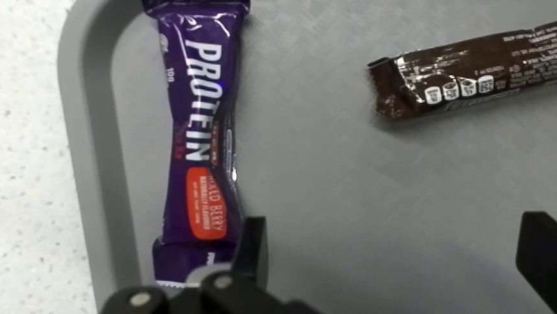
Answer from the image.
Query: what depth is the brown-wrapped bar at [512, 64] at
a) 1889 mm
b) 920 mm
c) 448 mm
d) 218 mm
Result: d
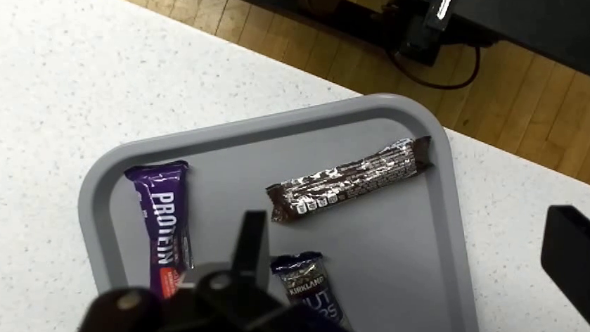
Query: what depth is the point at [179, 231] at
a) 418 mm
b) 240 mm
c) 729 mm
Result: a
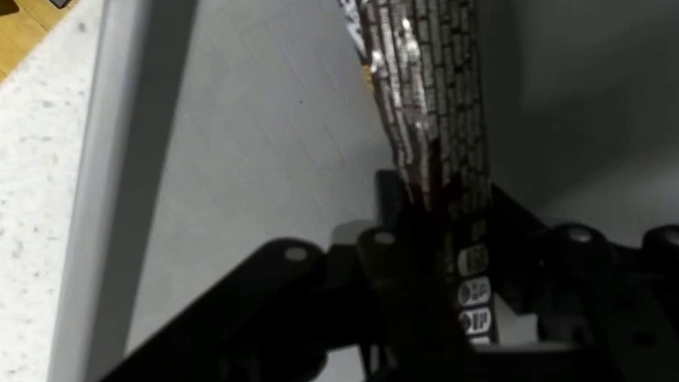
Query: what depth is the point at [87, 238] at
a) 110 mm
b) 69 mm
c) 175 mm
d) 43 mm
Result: c
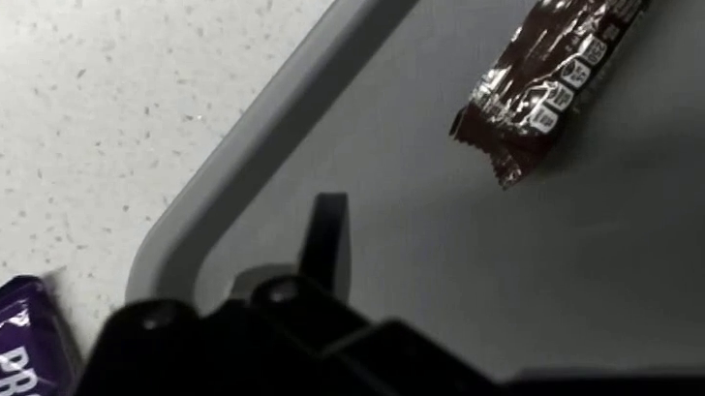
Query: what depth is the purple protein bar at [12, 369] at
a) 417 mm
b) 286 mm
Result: b
